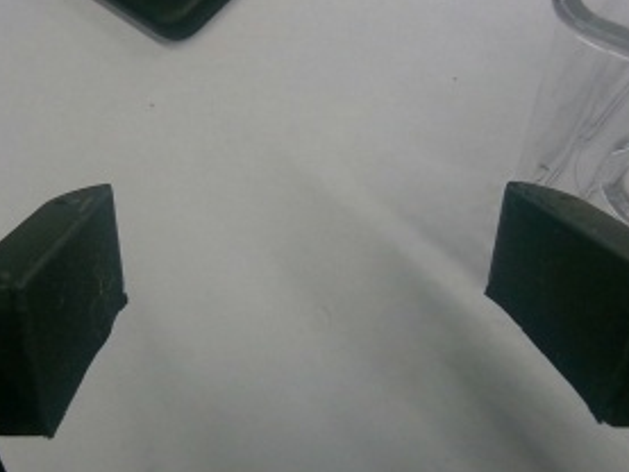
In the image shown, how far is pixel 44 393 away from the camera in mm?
67

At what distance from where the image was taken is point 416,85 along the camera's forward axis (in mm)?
167

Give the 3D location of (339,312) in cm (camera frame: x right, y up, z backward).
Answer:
(0.7, -2.2, -14.2)

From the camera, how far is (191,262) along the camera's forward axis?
158 mm

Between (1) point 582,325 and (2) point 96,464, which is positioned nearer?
(1) point 582,325

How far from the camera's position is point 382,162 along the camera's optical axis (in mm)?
158

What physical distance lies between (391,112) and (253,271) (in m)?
0.069

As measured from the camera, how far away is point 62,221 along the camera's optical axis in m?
0.080

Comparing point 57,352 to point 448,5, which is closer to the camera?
point 57,352

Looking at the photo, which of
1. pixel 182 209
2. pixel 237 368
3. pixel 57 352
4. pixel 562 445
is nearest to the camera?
pixel 57 352

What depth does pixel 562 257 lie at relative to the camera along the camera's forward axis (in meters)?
0.085

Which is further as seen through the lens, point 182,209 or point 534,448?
point 182,209

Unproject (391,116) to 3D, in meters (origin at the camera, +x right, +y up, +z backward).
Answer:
(0.025, 0.039, -0.164)

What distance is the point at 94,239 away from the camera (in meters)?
0.084

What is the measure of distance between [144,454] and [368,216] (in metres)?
0.095

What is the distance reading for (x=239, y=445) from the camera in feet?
0.438

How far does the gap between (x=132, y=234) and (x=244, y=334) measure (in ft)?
0.184

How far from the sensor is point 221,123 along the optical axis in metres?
0.178

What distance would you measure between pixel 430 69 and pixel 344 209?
0.190 feet

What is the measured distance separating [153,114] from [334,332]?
0.111m

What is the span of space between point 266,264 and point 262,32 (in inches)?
3.82

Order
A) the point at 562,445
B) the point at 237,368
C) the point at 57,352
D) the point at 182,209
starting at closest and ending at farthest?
1. the point at 57,352
2. the point at 562,445
3. the point at 237,368
4. the point at 182,209

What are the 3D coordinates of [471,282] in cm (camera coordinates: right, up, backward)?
(4.2, -1.3, -13.8)
